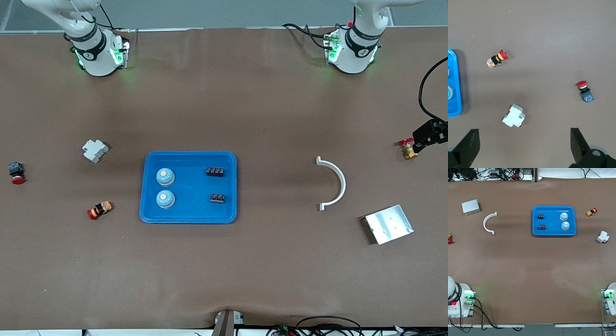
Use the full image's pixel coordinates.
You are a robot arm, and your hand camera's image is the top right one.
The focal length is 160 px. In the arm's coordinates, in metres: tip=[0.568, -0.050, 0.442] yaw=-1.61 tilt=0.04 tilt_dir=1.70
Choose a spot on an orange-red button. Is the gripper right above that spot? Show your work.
Orange-red button: at (497, 57)
Going straight down, the gripper lands at: (535, 76)
Gap right in the image ≈ -0.137 m
Gap up in the image ≈ 0.073 m
Image right, in the arm's axes = (cos(yaw), sin(yaw)) = (cos(-1.61), sin(-1.61)) = (-0.039, -0.999)
Image up, in the arm's axes = (-sin(yaw), cos(yaw)) = (0.999, -0.039)
Move = gap right × image right + gap up × image up = -0.137 × (-0.039, -0.999) + 0.073 × (0.999, -0.039) = (0.078, 0.134) m
New position = tip + move = (0.568, -0.050) + (0.078, 0.134) = (0.646, 0.084) m
Length of the move = √(0.078² + 0.134²) = 0.155 m
Lined up (within 0.02 m)? 0.155 ≥ 0.02, so no
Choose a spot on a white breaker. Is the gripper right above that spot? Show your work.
White breaker: at (513, 116)
Going straight down, the gripper lands at: (535, 76)
Gap right in the image ≈ -0.083 m
Gap up in the image ≈ -0.150 m
Image right, in the arm's axes = (cos(yaw), sin(yaw)) = (cos(-1.61), sin(-1.61)) = (-0.039, -0.999)
Image up, in the arm's axes = (-sin(yaw), cos(yaw)) = (0.999, -0.039)
Move = gap right × image right + gap up × image up = -0.083 × (-0.039, -0.999) + (-0.150) × (0.999, -0.039) = (-0.147, 0.089) m
New position = tip + move = (0.568, -0.050) + (-0.147, 0.089) = (0.421, 0.039) m
Length of the move = √((-0.147)² + 0.089²) = 0.172 m
Lined up (within 0.02 m)? 0.172 ≥ 0.02, so no
